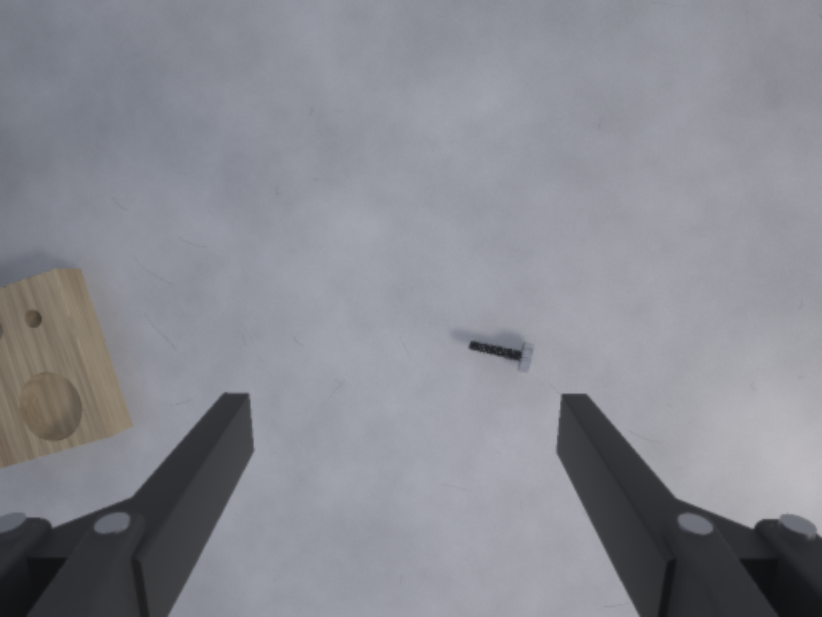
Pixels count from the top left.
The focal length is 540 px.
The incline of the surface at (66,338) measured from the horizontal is 1 degree.
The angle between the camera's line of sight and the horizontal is 81 degrees.
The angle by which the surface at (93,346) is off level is 90 degrees.
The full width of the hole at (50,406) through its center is 37mm.
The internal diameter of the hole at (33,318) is 10mm.
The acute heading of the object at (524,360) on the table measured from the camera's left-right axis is 12 degrees.
